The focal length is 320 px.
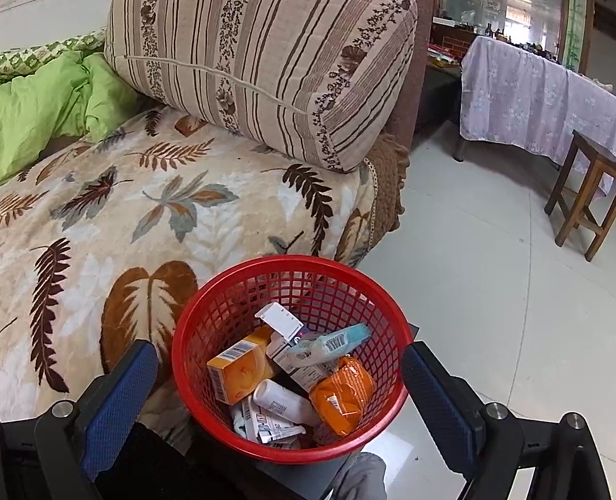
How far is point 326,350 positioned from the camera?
10.69 inches

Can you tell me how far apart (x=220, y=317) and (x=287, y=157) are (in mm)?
323

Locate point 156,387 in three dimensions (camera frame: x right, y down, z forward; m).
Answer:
(-0.145, 0.134, 0.262)

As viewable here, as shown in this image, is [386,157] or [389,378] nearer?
[389,378]

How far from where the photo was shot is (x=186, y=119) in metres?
0.70

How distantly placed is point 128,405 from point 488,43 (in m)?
1.86

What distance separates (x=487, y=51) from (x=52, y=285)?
1.89 meters

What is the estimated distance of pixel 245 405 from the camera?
0.31 meters

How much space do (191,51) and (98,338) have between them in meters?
0.55

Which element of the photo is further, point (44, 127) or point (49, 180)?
point (44, 127)

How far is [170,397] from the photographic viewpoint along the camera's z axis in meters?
0.28

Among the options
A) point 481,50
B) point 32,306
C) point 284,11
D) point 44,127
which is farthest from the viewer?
point 481,50

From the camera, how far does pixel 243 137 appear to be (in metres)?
0.62

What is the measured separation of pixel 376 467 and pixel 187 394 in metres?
0.24

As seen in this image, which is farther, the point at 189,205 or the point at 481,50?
the point at 481,50

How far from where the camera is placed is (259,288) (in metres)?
0.34

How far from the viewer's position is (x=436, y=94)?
166.1 centimetres

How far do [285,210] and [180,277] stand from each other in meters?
0.17

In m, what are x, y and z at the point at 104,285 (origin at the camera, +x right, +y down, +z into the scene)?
(-0.214, 0.038, 0.284)

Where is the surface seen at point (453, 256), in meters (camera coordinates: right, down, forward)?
(0.519, 0.022, 1.042)

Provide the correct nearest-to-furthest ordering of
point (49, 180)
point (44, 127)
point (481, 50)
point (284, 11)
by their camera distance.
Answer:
1. point (284, 11)
2. point (49, 180)
3. point (44, 127)
4. point (481, 50)

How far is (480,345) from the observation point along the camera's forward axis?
2.510 feet

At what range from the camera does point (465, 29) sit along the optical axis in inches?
84.81
